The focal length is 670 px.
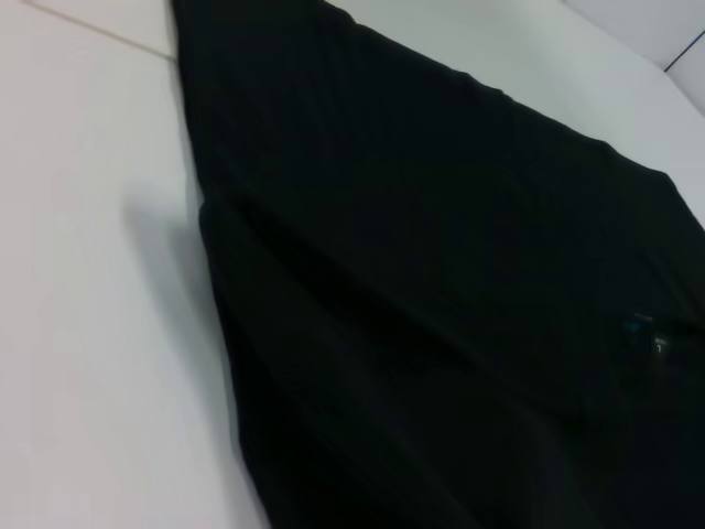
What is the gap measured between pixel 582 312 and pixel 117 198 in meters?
0.245

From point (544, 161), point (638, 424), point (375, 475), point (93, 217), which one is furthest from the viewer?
point (544, 161)

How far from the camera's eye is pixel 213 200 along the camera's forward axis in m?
0.246

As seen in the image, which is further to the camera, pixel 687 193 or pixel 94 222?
pixel 687 193

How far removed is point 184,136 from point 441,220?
135mm

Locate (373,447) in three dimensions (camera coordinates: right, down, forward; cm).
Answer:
(0.8, 5.2, 19.6)

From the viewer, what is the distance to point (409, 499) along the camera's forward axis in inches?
7.54

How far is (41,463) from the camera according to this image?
16.3 cm

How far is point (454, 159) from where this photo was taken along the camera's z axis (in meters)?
0.405

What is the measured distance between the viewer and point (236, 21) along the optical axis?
363 millimetres

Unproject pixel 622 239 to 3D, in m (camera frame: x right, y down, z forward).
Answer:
(0.192, -0.020, 0.468)

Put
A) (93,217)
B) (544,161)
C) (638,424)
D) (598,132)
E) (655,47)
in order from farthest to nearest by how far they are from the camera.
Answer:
(655,47) → (598,132) → (544,161) → (638,424) → (93,217)

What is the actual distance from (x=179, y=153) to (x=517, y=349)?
167mm

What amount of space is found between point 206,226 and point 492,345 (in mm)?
134

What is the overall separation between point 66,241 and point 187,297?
40mm

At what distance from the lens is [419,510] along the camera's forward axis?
0.191 meters

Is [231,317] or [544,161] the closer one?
[231,317]

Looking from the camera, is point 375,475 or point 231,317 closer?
point 375,475

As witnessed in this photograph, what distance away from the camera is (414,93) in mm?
438

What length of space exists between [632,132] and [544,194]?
317 mm

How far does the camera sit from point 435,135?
41.4 cm

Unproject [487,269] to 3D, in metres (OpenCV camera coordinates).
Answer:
(0.071, 0.000, 0.335)

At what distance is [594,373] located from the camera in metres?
0.322
